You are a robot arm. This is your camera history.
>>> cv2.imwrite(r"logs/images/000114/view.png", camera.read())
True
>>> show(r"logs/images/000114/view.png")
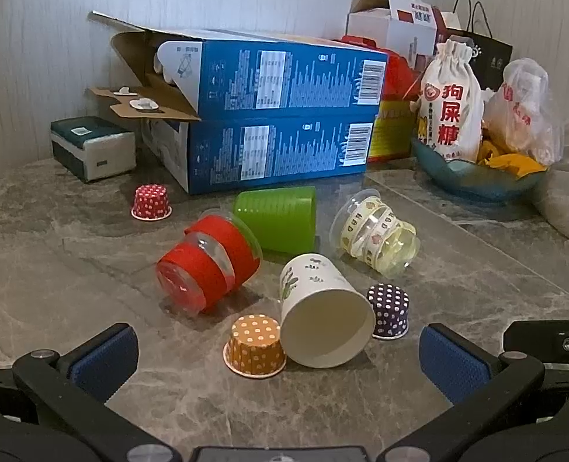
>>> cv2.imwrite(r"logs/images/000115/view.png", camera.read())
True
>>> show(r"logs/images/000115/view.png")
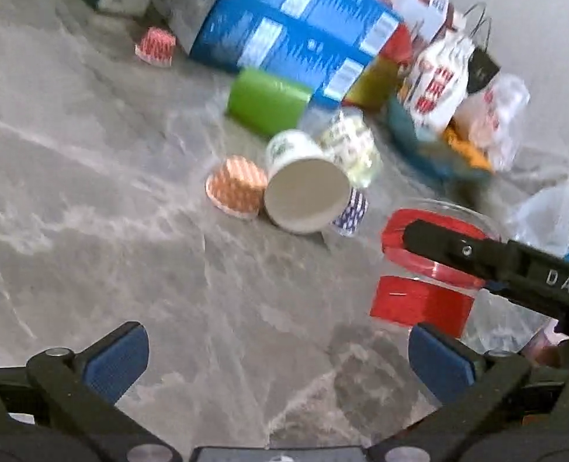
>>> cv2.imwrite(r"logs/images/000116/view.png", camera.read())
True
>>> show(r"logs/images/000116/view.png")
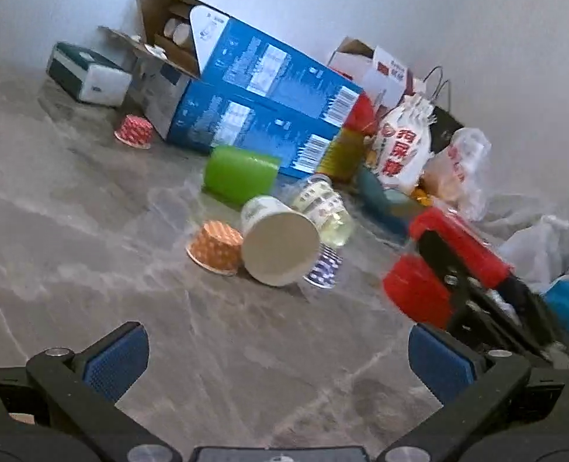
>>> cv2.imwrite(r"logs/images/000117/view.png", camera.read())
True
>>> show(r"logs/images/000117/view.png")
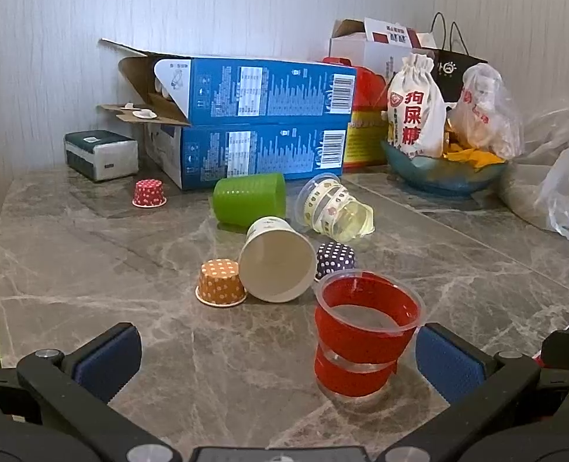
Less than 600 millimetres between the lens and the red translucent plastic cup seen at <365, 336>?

yes

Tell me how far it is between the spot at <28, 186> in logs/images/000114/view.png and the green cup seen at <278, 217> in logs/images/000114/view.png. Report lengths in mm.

around 385 millimetres

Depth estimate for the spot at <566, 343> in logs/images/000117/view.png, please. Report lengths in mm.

around 148 millimetres

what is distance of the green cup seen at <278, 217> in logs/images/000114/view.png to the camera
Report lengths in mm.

around 432 millimetres

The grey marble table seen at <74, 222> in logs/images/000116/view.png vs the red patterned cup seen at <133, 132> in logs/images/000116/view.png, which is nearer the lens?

the grey marble table

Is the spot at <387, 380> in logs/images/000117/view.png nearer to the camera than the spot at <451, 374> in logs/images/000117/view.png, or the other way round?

the spot at <451, 374> in logs/images/000117/view.png

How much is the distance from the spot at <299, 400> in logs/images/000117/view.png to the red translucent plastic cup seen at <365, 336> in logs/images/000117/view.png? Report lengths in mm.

around 74 millimetres

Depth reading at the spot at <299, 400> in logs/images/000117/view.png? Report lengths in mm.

around 290 millimetres

